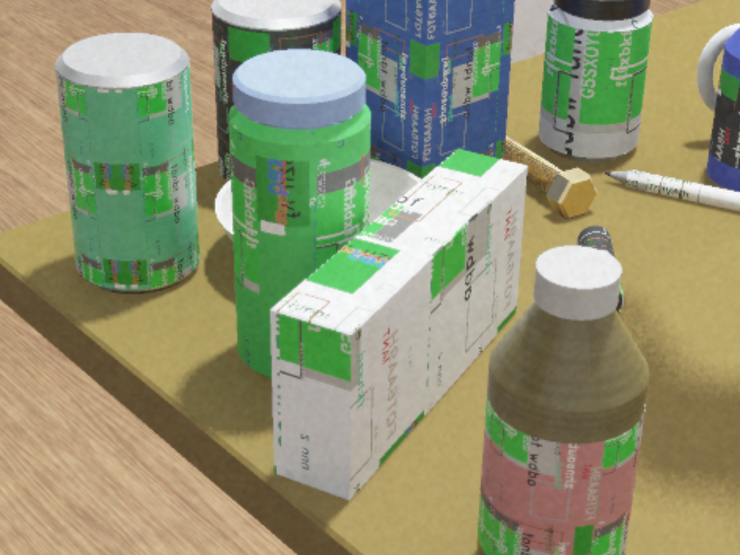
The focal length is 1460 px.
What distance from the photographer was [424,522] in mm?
606

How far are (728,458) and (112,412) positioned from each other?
1331 millimetres

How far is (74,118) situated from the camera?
2.341ft

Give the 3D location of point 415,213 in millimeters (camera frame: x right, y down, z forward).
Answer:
(21, -29, 661)

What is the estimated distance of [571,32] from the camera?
861 mm

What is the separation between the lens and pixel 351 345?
1.891 feet

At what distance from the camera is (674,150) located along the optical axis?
92.0cm

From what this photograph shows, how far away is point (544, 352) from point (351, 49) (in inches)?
14.55

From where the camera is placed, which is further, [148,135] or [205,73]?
[205,73]

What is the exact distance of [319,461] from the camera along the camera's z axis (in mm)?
615

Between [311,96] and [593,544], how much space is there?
21.9 cm

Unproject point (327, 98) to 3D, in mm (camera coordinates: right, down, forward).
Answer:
(-18, -76, 617)

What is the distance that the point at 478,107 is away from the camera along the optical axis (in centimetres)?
83.0

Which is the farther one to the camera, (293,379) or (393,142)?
(393,142)

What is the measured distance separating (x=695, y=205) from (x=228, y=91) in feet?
0.92

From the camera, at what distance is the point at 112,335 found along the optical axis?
2.381 ft

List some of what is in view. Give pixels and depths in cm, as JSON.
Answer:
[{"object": "jar", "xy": [596, 63], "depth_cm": 86.4}, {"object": "bolt", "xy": [558, 186], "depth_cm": 83.1}]

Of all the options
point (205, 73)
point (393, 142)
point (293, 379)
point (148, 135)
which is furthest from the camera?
point (205, 73)
